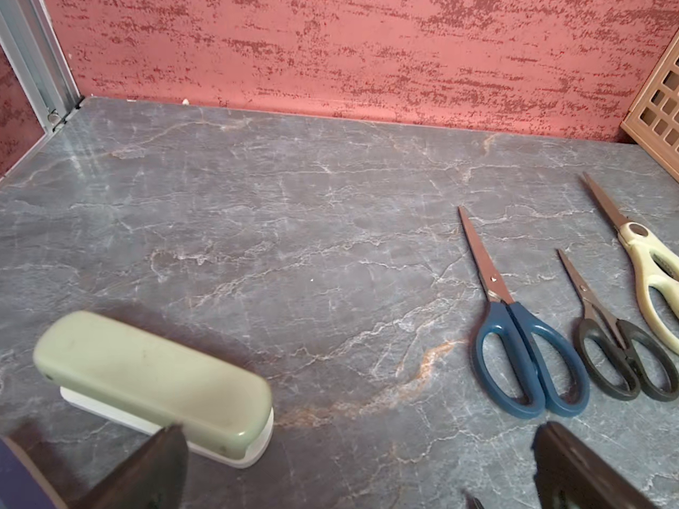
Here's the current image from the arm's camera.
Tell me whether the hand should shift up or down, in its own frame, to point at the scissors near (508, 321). down
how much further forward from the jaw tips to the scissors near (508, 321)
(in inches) ~4.7 inches
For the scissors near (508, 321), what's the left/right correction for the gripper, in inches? 3.7 inches to the right
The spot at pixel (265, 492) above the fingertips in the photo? no
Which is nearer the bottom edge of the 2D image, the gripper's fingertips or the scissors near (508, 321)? the gripper's fingertips
